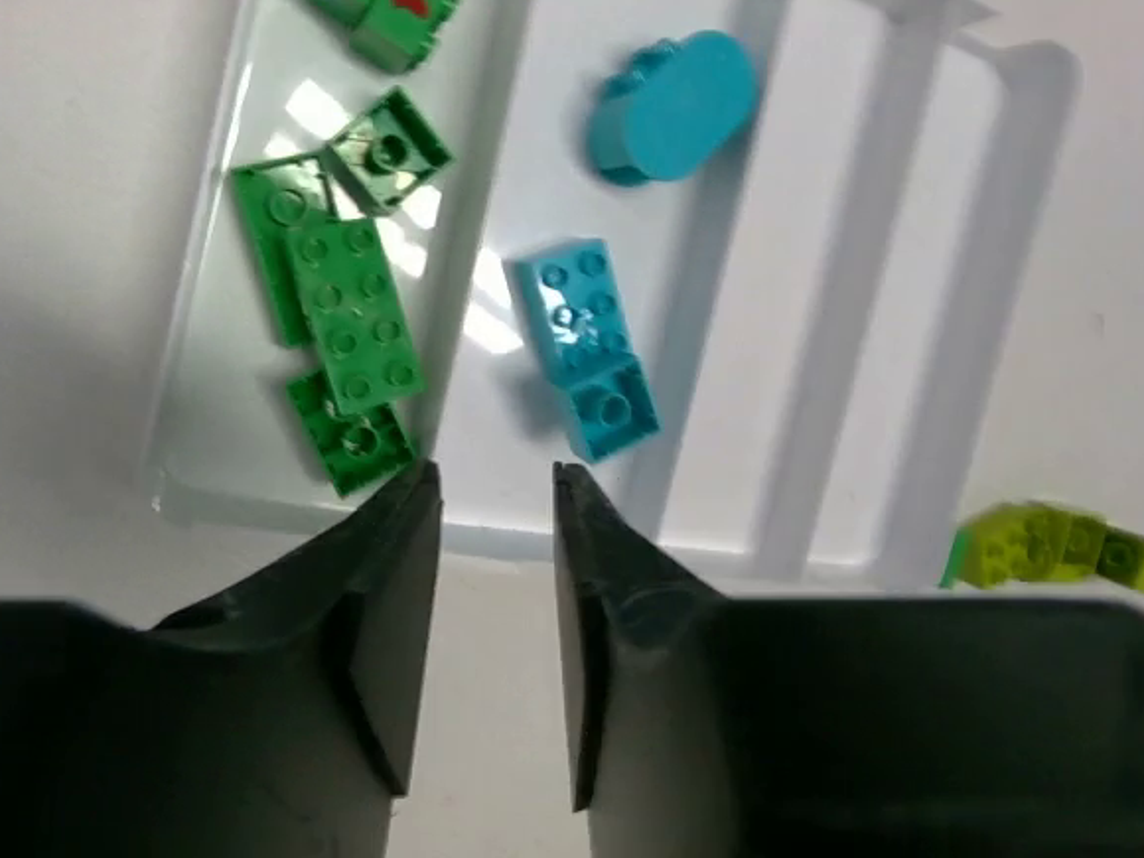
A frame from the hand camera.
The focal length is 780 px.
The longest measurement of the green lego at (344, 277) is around 6.4 cm.
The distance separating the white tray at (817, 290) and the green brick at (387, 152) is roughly 20.8 cm.
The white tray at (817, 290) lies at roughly 36.0 cm from the camera.
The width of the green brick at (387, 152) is 3.6 cm.
